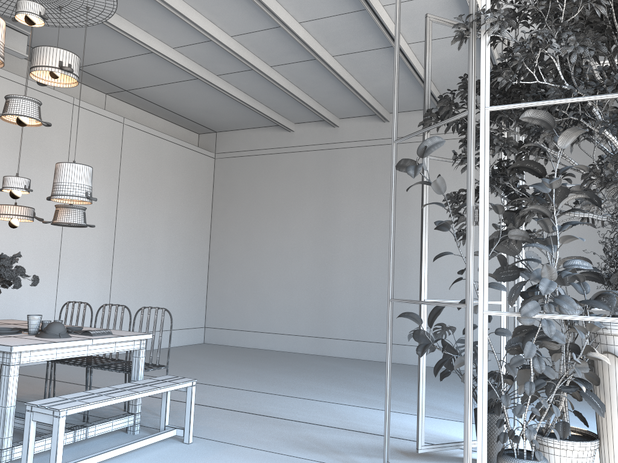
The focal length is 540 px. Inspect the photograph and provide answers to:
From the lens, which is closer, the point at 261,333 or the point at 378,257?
the point at 378,257

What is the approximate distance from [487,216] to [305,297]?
23.3 feet

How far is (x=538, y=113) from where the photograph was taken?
2705 millimetres

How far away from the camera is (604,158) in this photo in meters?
4.18

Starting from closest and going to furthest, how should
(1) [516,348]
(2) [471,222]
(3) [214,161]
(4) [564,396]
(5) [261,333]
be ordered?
(2) [471,222], (4) [564,396], (1) [516,348], (5) [261,333], (3) [214,161]

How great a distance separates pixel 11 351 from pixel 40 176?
4.81 metres

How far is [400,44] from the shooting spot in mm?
6473

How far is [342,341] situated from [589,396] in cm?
631

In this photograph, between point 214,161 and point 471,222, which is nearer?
point 471,222

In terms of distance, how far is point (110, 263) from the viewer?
8.55 metres

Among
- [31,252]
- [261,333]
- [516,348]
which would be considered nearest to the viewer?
[516,348]

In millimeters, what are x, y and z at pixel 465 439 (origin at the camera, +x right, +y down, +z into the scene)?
(830, 1106, 2848)

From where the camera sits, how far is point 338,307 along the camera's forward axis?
9.51m

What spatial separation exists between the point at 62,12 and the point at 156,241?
16.6 ft

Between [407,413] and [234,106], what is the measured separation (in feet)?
20.3

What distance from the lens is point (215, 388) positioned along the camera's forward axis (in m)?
6.22

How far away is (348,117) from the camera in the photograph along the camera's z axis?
32.1 feet

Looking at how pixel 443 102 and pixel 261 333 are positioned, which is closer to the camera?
pixel 443 102

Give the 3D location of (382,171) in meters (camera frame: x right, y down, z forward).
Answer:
(1.29, -1.06, 9.42)

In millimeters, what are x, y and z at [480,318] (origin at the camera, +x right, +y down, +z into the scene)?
(913, 464, 2846)

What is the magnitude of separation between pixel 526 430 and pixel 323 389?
3618 mm

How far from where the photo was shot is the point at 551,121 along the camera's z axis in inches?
106

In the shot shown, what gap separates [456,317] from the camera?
28.2 feet
